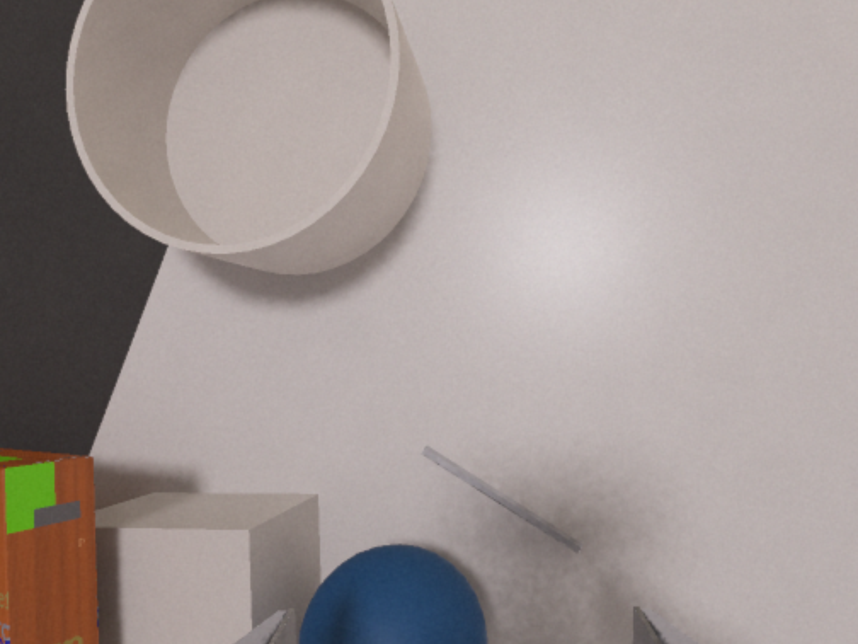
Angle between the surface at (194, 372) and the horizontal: 0 deg
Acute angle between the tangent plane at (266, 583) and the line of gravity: 0 deg
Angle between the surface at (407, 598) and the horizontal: 51 deg
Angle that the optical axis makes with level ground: 77 deg
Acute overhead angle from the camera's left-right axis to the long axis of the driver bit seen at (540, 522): 31 deg
